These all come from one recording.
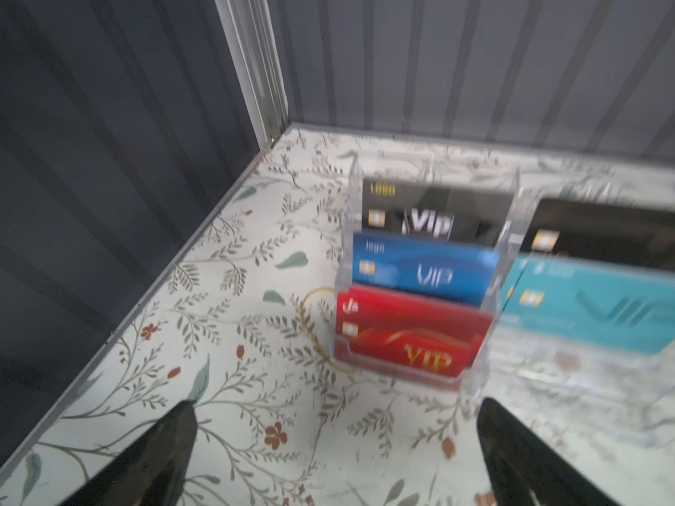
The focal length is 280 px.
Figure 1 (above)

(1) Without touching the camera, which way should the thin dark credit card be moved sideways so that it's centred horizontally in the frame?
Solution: left
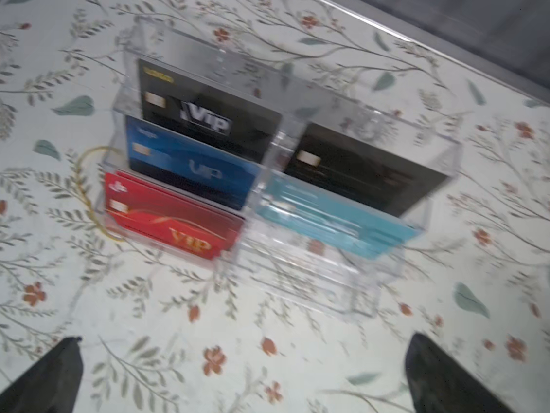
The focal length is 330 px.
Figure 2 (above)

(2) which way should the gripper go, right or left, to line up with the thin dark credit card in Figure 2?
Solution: left
